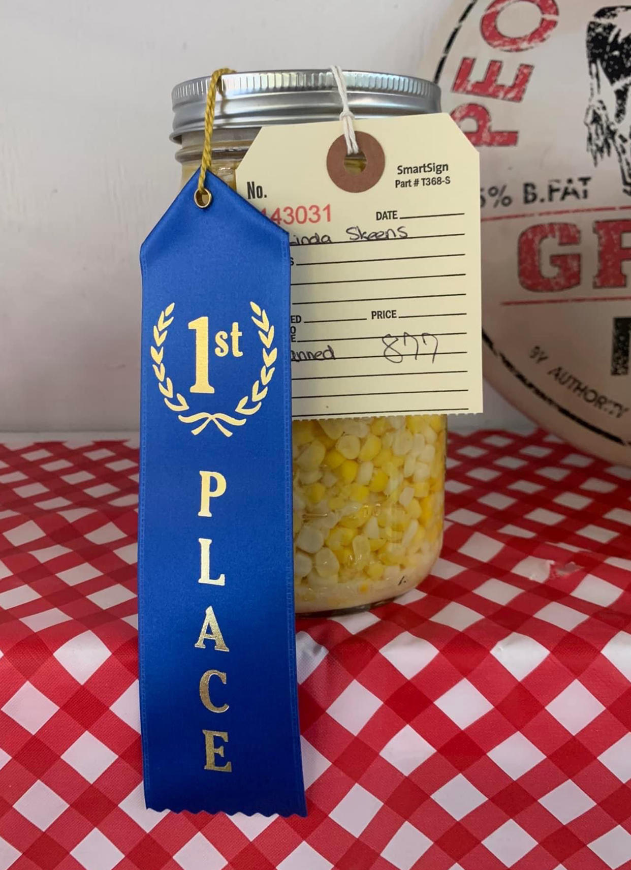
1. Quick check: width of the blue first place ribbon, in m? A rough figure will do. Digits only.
0.05
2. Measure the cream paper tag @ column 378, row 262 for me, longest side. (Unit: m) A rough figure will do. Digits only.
0.09
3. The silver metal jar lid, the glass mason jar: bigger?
glass mason jar
